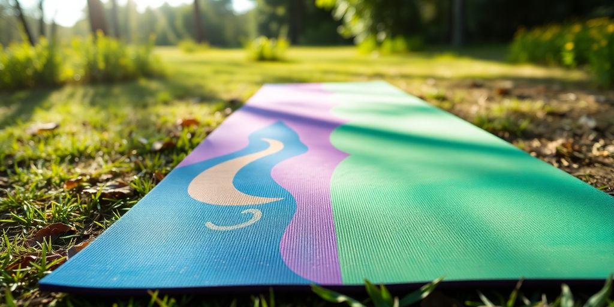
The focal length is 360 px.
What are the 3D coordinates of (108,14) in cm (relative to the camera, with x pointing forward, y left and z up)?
(4081, 2234, 1560)

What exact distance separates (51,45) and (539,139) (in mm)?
5304

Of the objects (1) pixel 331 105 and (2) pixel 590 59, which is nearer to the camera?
(1) pixel 331 105

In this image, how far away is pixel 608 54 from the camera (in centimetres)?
316

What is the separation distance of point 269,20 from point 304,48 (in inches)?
519

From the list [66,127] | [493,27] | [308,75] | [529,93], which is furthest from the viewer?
[493,27]

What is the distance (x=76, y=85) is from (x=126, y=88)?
88cm

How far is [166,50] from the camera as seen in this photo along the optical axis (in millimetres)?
15836

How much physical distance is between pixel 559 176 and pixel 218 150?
1.41m

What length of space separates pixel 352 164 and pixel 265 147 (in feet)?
1.59

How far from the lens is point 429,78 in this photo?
4.38 metres

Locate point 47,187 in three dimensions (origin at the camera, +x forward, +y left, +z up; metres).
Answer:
(1.44, 1.03, -0.14)

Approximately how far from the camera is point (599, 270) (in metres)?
0.79

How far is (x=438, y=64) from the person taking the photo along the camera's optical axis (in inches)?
245

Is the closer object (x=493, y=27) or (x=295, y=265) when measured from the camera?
(x=295, y=265)

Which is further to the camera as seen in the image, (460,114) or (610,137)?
(460,114)

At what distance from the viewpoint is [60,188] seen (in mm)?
1415

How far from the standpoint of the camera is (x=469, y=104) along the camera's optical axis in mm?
2887

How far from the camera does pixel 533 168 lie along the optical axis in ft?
4.61

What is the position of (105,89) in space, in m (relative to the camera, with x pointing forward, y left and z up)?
(4.25, 2.35, 0.75)

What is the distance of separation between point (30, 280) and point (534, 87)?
13.4 ft

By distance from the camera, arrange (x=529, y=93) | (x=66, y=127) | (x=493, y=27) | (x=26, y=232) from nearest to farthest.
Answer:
(x=26, y=232) → (x=66, y=127) → (x=529, y=93) → (x=493, y=27)

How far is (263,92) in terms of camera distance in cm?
351
